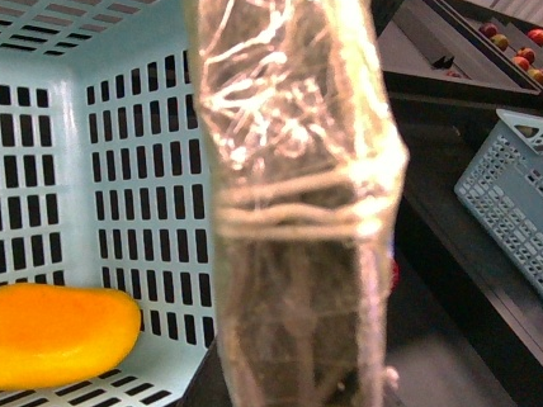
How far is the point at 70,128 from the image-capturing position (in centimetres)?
33.8

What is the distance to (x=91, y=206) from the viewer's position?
34.4cm

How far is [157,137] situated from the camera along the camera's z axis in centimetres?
29.9

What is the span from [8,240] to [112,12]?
0.16m

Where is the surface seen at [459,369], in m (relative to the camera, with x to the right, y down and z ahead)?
(0.273, 0.243, 0.761)

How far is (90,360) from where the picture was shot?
0.28 metres

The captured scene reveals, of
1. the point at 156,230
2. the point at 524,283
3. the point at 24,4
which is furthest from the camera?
the point at 524,283

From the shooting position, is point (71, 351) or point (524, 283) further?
point (524, 283)

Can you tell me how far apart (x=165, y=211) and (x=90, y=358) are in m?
0.10

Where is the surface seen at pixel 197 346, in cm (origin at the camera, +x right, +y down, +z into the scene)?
(-4.5, 8.6, 29.9)

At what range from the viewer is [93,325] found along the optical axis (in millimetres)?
296

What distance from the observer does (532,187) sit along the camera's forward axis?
99.8cm

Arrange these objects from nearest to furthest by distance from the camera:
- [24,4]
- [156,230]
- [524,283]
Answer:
1. [24,4]
2. [156,230]
3. [524,283]

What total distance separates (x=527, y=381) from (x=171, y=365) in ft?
2.13

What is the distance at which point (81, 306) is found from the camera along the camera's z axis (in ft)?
0.99

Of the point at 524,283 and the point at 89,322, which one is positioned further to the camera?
the point at 524,283

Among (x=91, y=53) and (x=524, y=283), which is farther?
(x=524, y=283)

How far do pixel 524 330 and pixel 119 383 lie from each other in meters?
0.70

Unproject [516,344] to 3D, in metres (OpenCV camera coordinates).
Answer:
(0.359, 0.208, 0.774)

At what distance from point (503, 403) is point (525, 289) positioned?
0.919 feet

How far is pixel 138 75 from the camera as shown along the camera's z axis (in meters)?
0.30

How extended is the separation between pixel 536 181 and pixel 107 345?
927 millimetres

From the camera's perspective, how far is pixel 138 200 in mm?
316
